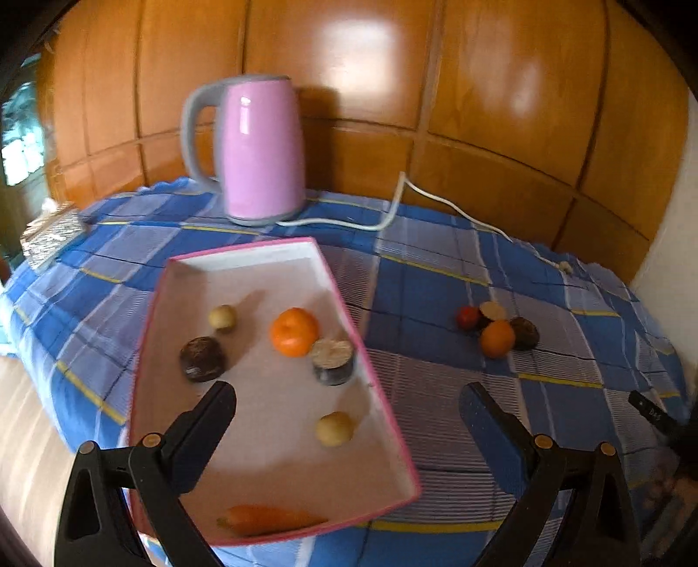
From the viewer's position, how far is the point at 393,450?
161 millimetres

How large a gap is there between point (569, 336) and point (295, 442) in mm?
395

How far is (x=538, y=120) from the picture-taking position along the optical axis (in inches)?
13.24

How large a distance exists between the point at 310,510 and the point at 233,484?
56 millimetres

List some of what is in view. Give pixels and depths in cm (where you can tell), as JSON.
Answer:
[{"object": "carrot", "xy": [271, 519], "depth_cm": 11.9}, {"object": "silver box", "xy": [50, 236]}]

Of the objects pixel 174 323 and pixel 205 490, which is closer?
pixel 205 490

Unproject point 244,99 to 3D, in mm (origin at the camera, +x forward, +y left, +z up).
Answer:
(274, 143, 286)

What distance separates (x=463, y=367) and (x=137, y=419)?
0.30m

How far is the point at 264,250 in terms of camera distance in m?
0.32

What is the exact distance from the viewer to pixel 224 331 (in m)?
0.24

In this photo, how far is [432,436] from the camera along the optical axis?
0.19m

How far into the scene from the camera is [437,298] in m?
0.32

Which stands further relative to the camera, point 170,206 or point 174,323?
point 170,206

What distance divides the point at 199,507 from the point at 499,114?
68.8 cm

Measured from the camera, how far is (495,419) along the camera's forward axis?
76 millimetres

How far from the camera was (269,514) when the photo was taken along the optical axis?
0.12 metres

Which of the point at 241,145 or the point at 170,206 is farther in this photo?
the point at 170,206

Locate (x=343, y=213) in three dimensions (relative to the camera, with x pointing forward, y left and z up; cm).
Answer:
(45.5, 0.5, 15.9)
